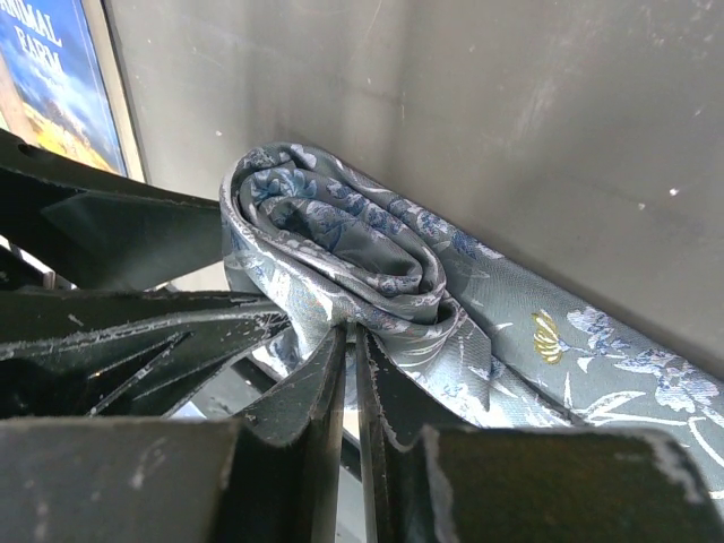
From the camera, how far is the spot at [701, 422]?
About 108 mm.
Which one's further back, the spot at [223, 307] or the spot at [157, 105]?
My answer is the spot at [157, 105].
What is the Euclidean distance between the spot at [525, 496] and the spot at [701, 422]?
~108 mm
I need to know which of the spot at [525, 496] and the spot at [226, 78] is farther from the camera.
Probably the spot at [226, 78].
